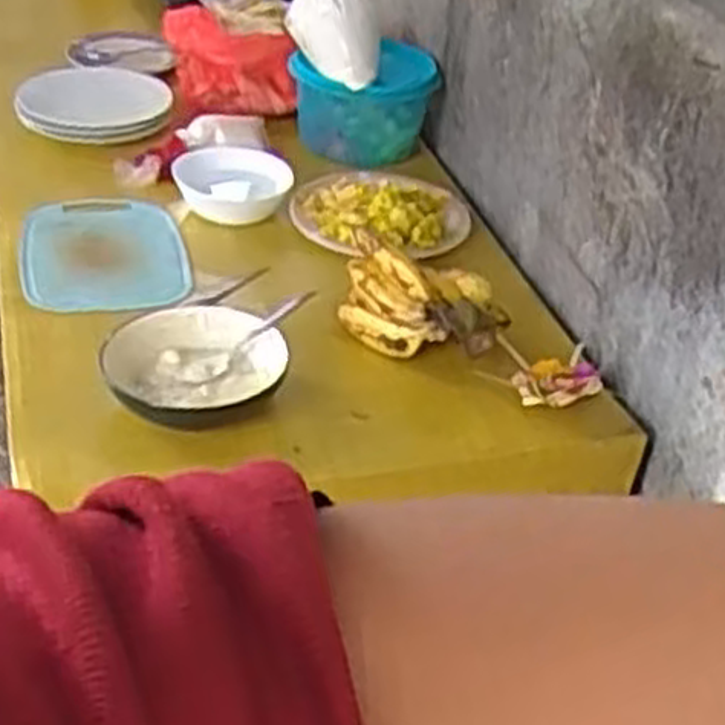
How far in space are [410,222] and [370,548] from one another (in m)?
1.107

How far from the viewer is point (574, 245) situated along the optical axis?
128.3 centimetres

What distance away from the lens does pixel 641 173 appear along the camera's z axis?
114.1 centimetres

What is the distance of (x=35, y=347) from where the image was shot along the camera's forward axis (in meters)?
1.223

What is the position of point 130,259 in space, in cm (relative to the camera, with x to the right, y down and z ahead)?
(-26.2, -11.7, 132.6)

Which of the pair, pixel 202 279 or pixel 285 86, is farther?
pixel 285 86

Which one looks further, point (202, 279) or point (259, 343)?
point (202, 279)

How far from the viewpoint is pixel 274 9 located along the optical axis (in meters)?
1.656

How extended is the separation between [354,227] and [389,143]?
0.269m

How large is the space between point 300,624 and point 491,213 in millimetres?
1243

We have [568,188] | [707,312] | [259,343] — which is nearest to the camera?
[707,312]

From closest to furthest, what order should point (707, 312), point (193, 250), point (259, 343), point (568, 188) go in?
1. point (707, 312)
2. point (259, 343)
3. point (568, 188)
4. point (193, 250)

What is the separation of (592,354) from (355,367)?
0.828 feet

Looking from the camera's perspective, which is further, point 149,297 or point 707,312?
point 149,297

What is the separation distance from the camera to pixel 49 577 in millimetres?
256

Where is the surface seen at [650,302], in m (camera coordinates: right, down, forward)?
(0.283, -0.059, 1.138)

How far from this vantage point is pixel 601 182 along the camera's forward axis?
121.9cm

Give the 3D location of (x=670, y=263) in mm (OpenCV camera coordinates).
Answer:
(292, -93, 1100)

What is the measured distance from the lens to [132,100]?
5.334 feet

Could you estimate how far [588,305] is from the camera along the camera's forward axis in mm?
1232

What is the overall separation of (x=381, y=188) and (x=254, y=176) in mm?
164

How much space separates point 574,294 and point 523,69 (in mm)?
297

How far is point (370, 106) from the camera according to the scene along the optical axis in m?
1.560
